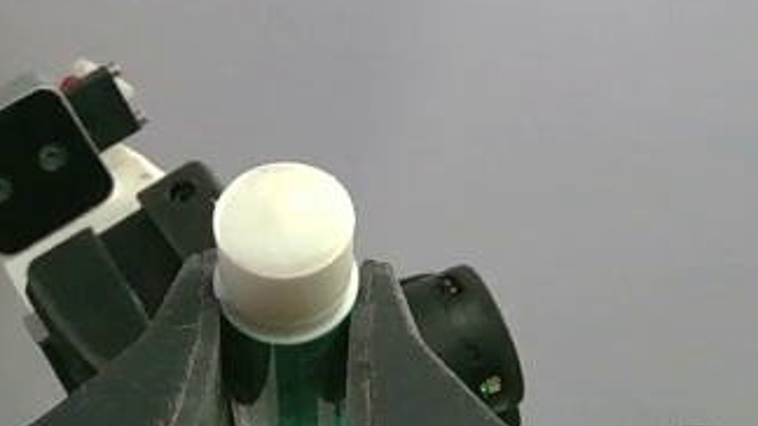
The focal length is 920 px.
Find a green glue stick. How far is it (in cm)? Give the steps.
Pixel: (281, 218)
Endpoints: (223, 338), (347, 338)
Span in the image = 347 − 223 = 124 px
True span ≈ 1.5 cm
Distance from the camera = focal length × true span / span in the image = 920 × 1.5 / 124 = 11.1 cm
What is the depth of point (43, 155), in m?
0.27
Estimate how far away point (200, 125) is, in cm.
76.8
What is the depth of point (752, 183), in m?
0.74
